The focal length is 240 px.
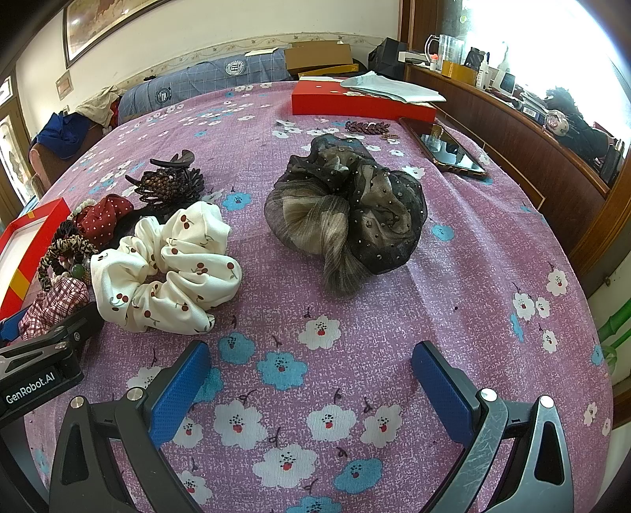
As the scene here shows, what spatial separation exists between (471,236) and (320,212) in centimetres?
12.5

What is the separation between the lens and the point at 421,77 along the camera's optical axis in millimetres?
609

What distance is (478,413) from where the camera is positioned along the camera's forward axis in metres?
0.054

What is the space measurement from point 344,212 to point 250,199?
95 mm

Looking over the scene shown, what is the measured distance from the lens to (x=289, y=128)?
27.9 centimetres

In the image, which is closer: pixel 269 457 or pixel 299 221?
pixel 269 457

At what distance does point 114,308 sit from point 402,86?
0.538 metres

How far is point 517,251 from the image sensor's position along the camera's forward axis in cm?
14.7

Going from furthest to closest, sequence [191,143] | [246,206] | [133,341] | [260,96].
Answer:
[260,96] > [191,143] > [246,206] > [133,341]

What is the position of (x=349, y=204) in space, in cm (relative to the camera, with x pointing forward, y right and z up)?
(12.4, 2.0, 3.6)

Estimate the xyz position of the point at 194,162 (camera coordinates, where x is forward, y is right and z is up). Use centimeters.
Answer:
(23.3, -13.4, 12.5)

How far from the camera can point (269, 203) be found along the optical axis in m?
0.136

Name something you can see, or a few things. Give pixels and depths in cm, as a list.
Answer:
- dark sheer beaded scrunchie [347,213]: 12.2 cm

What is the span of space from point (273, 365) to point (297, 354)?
0.043 ft

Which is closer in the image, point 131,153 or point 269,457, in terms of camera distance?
point 269,457

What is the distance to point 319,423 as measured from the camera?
9.2cm

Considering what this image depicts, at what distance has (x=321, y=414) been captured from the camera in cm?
9.5

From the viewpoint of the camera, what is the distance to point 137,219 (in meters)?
0.175
